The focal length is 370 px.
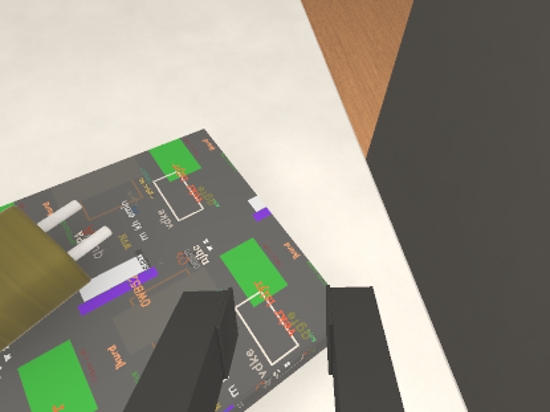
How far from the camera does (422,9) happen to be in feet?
2.483

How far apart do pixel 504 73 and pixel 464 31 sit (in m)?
0.135

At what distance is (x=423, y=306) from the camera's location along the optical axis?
0.178 metres

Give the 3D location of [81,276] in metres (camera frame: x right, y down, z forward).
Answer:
(-0.070, 0.026, 0.151)

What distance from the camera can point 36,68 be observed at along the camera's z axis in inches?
10.91

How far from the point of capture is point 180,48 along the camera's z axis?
11.66 inches

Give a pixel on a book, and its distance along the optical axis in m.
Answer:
[126,304], 0.155 m

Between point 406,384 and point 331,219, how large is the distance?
0.090m

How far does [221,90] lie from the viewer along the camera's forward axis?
0.269m

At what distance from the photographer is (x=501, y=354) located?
64.2 centimetres

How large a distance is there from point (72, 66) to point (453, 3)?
0.658 metres

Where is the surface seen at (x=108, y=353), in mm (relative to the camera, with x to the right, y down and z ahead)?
(-58, 53, 145)

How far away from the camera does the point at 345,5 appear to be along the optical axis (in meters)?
2.103

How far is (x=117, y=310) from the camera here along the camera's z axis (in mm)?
153

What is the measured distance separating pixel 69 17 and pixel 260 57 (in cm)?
15.0
